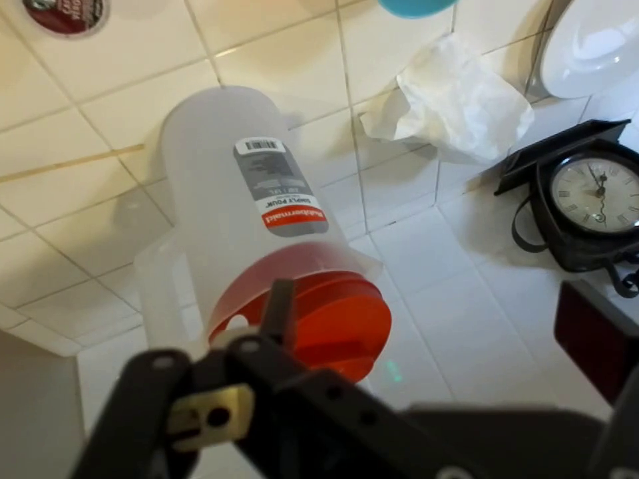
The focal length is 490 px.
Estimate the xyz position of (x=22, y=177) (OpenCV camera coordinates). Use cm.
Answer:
(-25.0, -5.2, 42.1)

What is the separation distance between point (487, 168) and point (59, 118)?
0.542 meters

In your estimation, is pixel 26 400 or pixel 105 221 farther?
pixel 26 400

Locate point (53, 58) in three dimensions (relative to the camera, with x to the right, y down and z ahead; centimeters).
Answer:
(-18.7, -12.7, 35.1)

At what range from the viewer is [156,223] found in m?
0.529

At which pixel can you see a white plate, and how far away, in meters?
(608, 46), 0.560 meters

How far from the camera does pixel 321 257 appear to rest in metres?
0.322

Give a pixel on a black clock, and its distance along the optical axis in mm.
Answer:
(602,193), 649 mm

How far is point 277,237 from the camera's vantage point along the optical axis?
33.0 cm

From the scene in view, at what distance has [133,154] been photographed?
44.3 centimetres

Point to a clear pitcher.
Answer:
[229,179]

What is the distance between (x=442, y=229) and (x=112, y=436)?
0.658 m

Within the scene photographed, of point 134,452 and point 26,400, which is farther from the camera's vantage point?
point 26,400

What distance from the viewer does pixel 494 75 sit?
511 millimetres

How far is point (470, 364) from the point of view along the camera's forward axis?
0.606 m

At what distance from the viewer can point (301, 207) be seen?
0.352 metres

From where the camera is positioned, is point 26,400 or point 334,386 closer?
point 334,386

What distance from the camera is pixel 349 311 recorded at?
1.044 feet

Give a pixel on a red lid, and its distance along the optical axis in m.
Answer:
(342, 319), 0.321 m

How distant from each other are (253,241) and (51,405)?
1.634 ft

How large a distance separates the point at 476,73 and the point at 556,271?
0.307 metres
